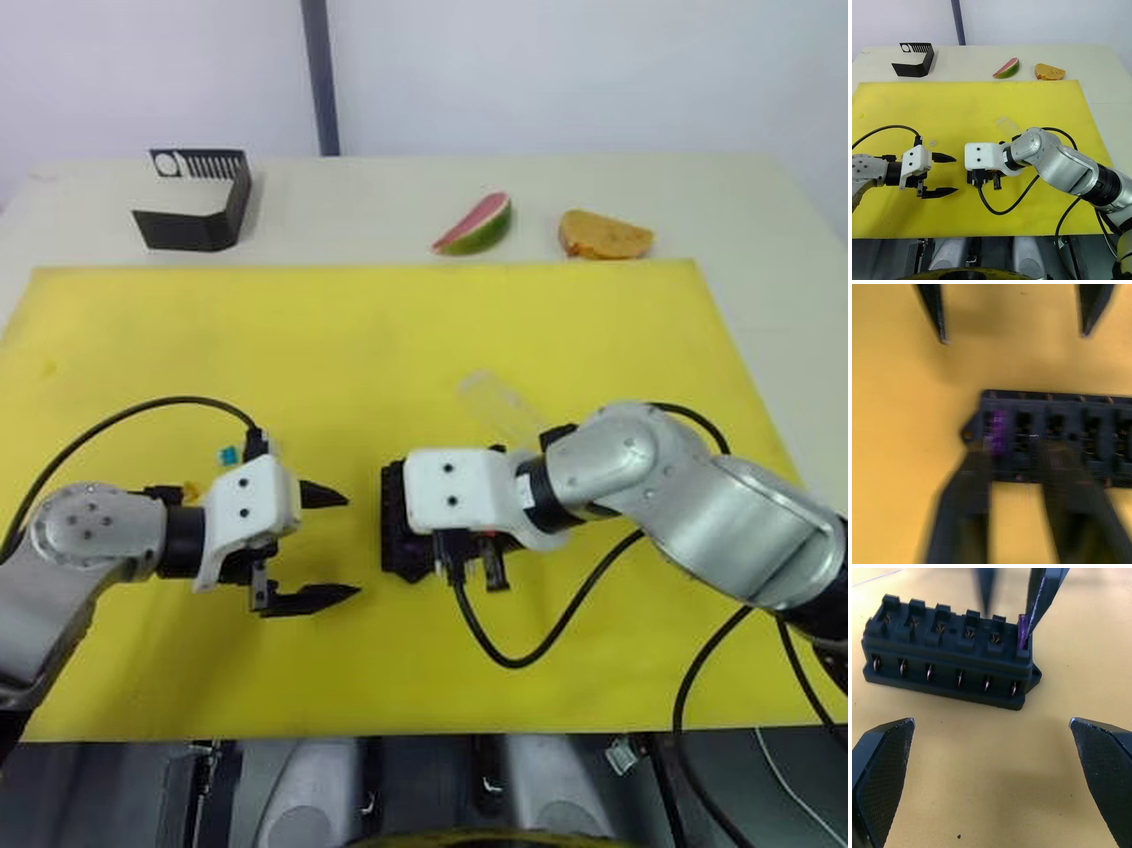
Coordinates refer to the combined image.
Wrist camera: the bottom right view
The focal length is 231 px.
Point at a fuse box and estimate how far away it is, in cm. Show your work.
Position in the image: (951, 664)
Edges: (863, 635), (1038, 668)
Span in pixels = √((1038 - 863)² + (668 - 635)²) = 178 px
Real span ≈ 9.7 cm
Depth = focal length · real span / span in pixels = 231 · 9.7 / 178 = 12.6 cm
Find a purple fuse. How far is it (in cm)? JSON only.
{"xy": [1022, 631], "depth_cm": 11.4}
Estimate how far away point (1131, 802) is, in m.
0.064
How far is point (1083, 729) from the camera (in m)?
0.093
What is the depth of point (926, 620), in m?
0.126
